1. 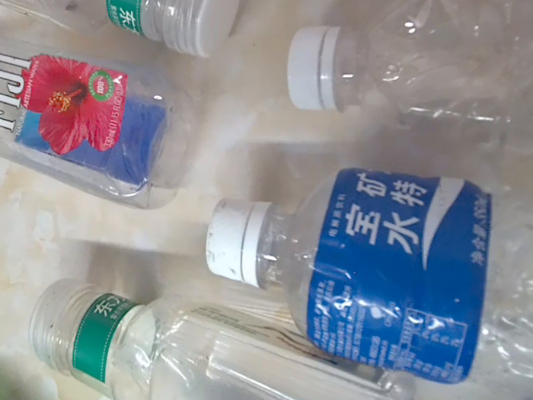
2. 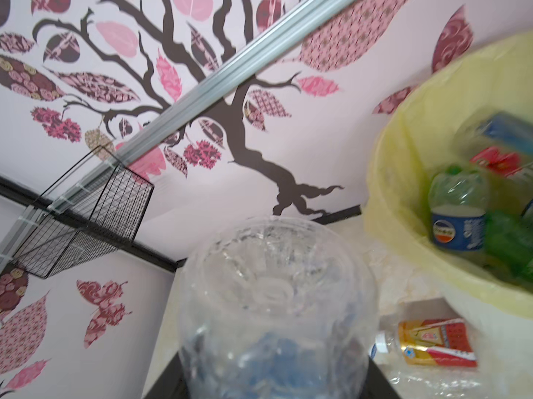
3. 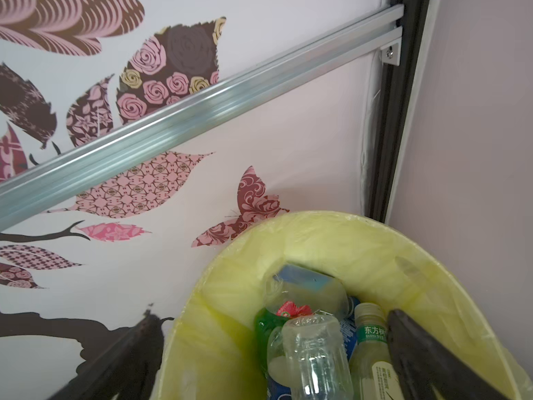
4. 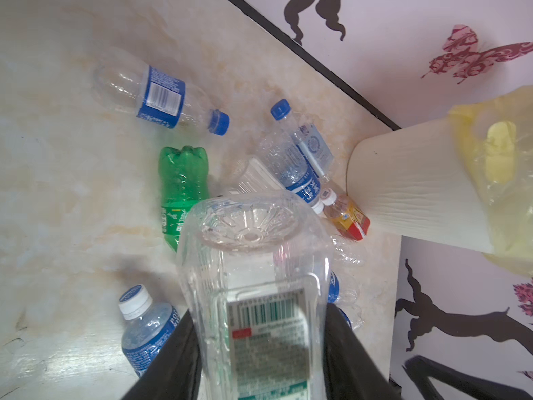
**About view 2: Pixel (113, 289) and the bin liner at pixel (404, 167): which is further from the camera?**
pixel (113, 289)

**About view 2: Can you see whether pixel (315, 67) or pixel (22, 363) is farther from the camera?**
pixel (22, 363)

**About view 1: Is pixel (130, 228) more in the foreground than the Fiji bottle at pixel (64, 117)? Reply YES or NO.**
NO

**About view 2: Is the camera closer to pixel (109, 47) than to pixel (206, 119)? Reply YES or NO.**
YES

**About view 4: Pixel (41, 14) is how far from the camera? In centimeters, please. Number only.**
22.6

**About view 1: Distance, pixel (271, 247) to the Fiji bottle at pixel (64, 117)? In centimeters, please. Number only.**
10.4

